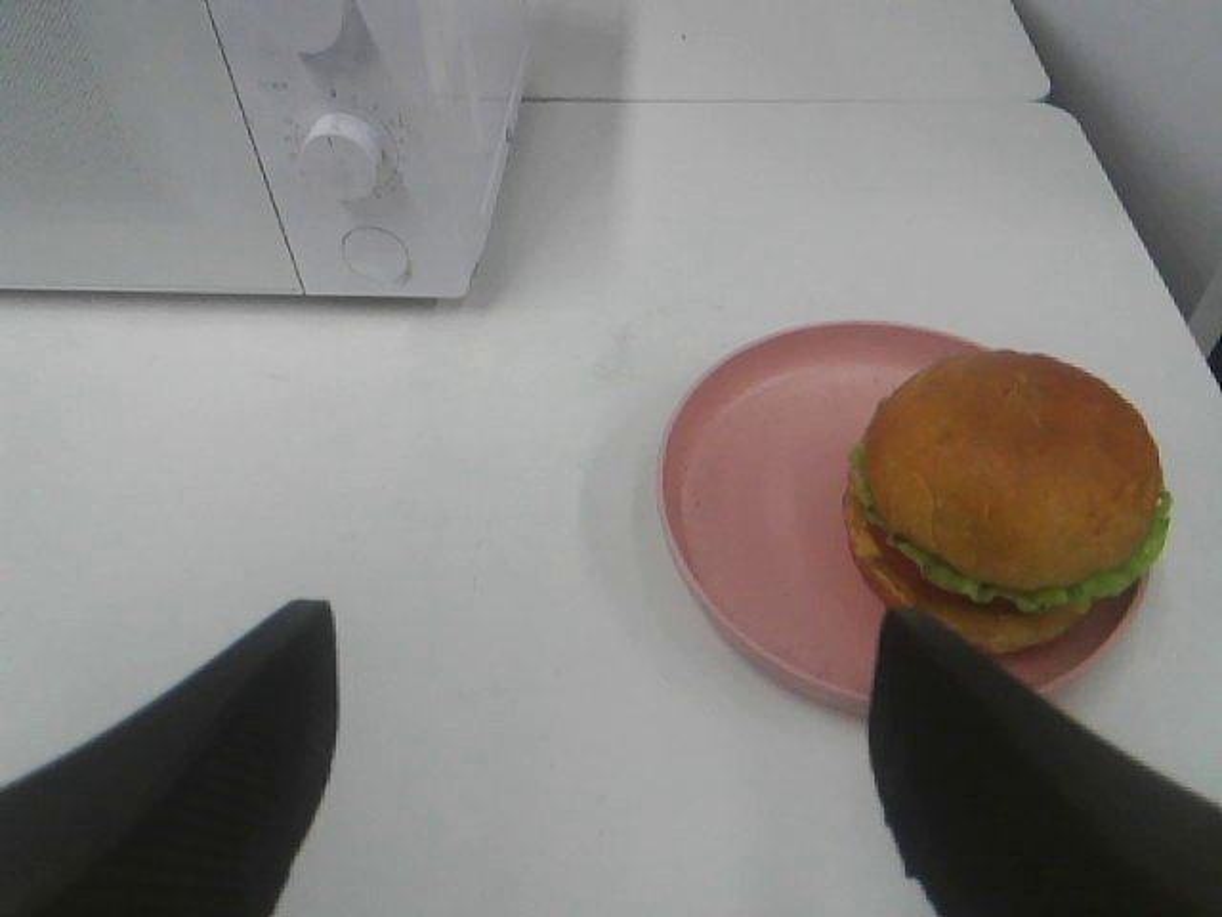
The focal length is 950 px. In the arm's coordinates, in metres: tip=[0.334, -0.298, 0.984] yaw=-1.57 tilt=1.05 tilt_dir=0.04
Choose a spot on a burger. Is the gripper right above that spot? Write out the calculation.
Burger: at (1007, 491)
Where the gripper would land: below the image
Offset right in the image ≈ 0.132 m
Offset up in the image ≈ 0.140 m
Image right, in the arm's axes = (cos(yaw), sin(yaw)) = (cos(-1.57), sin(-1.57)) = (0.001, -1.000)
Image up, in the arm's axes = (-sin(yaw), cos(yaw)) = (1.000, 0.001)
Move = offset right × image right + offset up × image up = 0.132 × (0.001, -1.000) + 0.140 × (1.000, 0.001) = (0.140, -0.132) m
Target = tip + move = (0.334, -0.298) + (0.140, -0.132) = (0.474, -0.430) m
Distance to move = √(0.140² + (-0.132)²) = 0.192 m
Lined up (within 0.02 m)? 0.192 ≥ 0.02, so no
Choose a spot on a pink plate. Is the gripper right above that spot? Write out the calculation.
Pink plate: at (766, 501)
Where the gripper would land: below the image
Offset right in the image ≈ 0.063 m
Offset up in the image ≈ 0.197 m
Image right, in the arm's axes = (cos(yaw), sin(yaw)) = (cos(-1.57), sin(-1.57)) = (0.001, -1.000)
Image up, in the arm's axes = (-sin(yaw), cos(yaw)) = (1.000, 0.001)
Move = offset right × image right + offset up × image up = 0.063 × (0.001, -1.000) + 0.197 × (1.000, 0.001) = (0.197, -0.063) m
Target = tip + move = (0.334, -0.298) + (0.197, -0.063) = (0.531, -0.361) m
Distance to move = √(0.197² + (-0.063)²) = 0.207 m
Lined up (within 0.02 m)? 0.207 ≥ 0.02, so no
